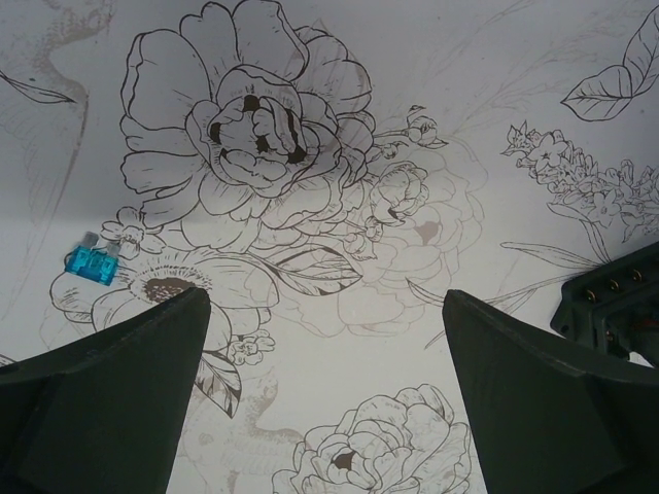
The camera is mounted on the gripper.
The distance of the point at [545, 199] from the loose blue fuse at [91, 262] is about 0.23m.
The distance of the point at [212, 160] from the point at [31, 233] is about 0.08m.
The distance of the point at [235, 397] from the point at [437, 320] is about 0.12m.
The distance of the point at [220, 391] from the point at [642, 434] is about 0.20m.
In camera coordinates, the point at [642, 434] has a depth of 0.06m.
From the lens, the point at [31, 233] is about 0.17m away.
